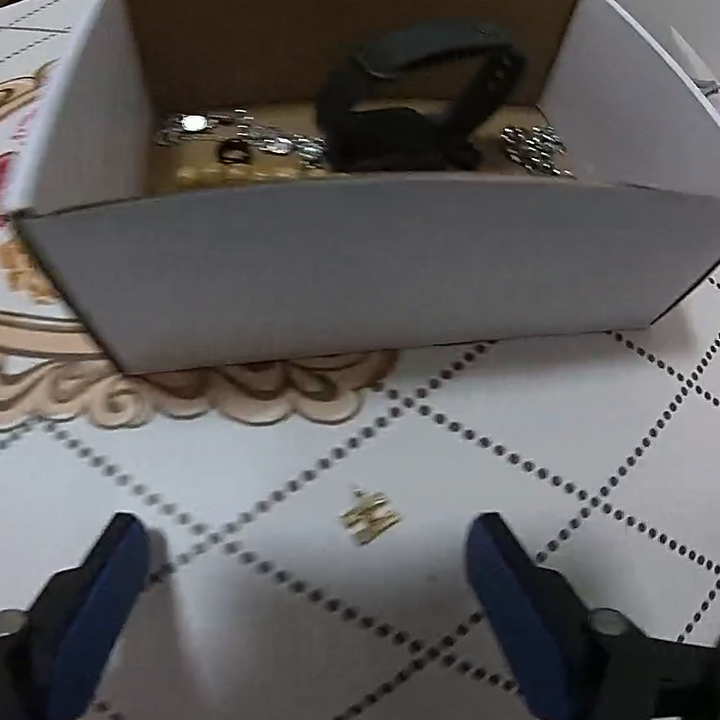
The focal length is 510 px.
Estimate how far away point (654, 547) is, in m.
0.122
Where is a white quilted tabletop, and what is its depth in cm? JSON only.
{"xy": [675, 416], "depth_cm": 13.8}
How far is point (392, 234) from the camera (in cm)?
9.4
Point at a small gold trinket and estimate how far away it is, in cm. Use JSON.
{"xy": [372, 520], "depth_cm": 12.7}
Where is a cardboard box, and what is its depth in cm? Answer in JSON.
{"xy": [384, 266], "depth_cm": 10.4}
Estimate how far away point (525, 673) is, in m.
0.073
